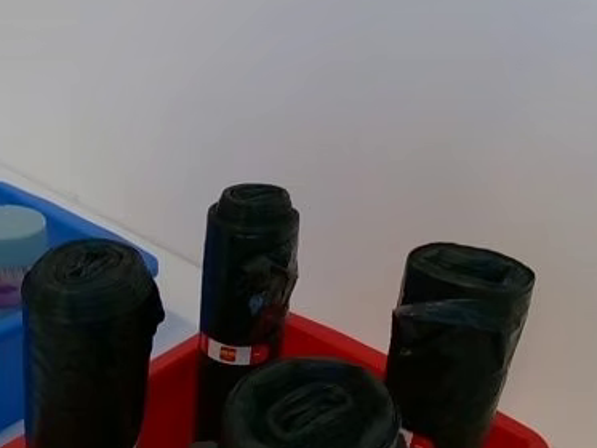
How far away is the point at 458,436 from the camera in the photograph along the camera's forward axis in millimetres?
238

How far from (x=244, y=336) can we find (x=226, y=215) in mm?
55

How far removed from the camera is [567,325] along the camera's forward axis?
37.0cm

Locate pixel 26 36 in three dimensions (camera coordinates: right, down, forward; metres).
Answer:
(-0.255, -0.176, 0.594)

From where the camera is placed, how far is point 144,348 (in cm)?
19.5

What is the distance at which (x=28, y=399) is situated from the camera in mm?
197

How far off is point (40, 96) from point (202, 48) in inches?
8.61

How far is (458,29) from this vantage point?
1.194 ft

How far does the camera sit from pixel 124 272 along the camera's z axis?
7.46 inches

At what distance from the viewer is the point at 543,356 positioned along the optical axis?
384 mm

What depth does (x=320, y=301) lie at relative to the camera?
1.560ft

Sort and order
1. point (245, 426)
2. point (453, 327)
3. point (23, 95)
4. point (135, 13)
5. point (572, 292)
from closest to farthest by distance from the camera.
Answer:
point (245, 426) < point (453, 327) < point (572, 292) < point (135, 13) < point (23, 95)

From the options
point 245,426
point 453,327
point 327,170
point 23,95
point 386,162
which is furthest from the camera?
point 23,95

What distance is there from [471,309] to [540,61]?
0.185 metres

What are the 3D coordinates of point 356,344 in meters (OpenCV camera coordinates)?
(0.032, 0.068, 0.349)

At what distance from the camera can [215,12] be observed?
0.461 meters

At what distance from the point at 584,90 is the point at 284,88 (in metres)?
0.194

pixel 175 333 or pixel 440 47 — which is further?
pixel 175 333

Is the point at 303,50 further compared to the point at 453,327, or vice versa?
the point at 303,50

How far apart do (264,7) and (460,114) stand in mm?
155

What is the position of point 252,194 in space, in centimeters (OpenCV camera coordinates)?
(-2.0, -1.2, 27.2)

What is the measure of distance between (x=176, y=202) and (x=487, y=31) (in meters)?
0.290

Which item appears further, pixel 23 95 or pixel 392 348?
pixel 23 95
